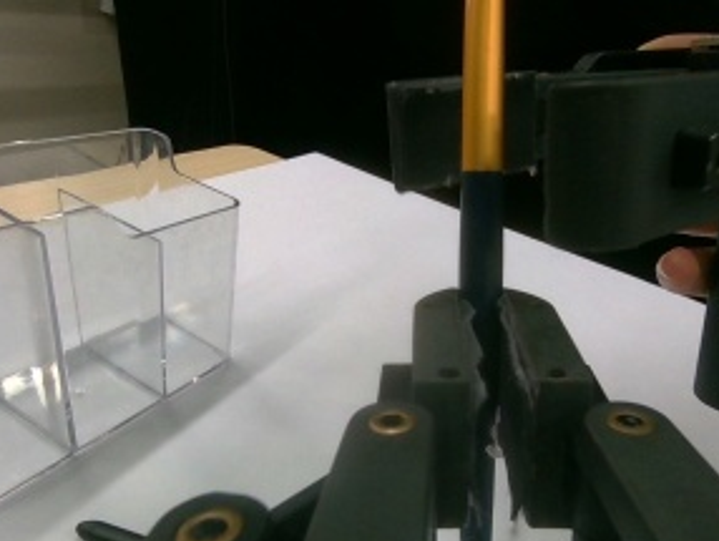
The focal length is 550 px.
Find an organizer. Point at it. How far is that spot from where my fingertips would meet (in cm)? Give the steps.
Where the fingertips would meet: pixel (477, 333), depth ≈ 11.2 cm
Organizer: pixel (66, 245), depth ≈ 16.7 cm
Forward = object depth − fingertip depth = 16.7 − 11.2 = 5.5 cm
Right of the fingertips ≈ -12.1 cm
Down from the fingertips ≈ -2.4 cm
Distance = √(forward² + right² + down²) = √(5.5² + (-12.1)² + (-2.4)²) = 13.5 cm
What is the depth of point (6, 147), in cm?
19.4
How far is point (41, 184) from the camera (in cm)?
20.9
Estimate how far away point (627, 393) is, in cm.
32.5
